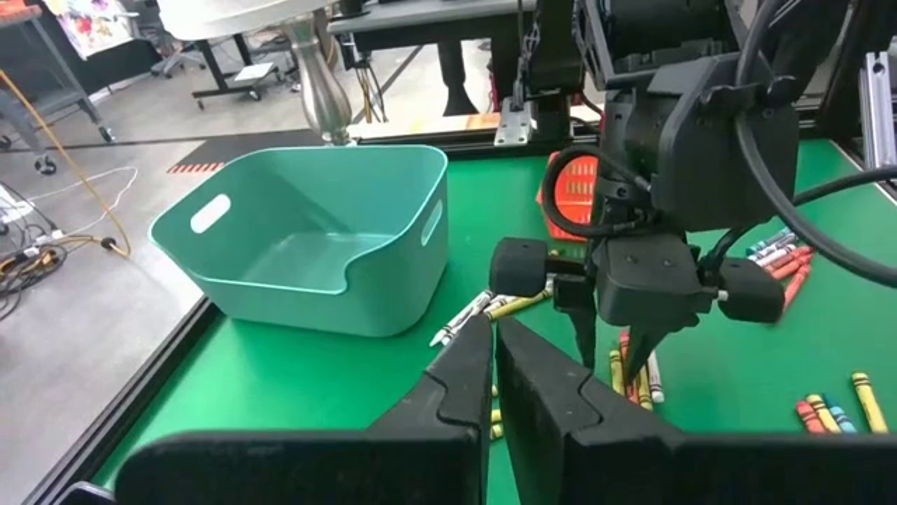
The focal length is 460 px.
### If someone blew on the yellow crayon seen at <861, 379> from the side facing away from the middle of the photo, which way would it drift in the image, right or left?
left

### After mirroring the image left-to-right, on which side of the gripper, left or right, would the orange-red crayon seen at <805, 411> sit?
left

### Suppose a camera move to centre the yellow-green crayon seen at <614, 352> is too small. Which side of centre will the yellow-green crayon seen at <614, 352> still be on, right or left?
right

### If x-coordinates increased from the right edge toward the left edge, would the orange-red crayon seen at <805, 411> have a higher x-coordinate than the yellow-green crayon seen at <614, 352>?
no

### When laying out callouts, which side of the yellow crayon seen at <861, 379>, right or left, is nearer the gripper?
left

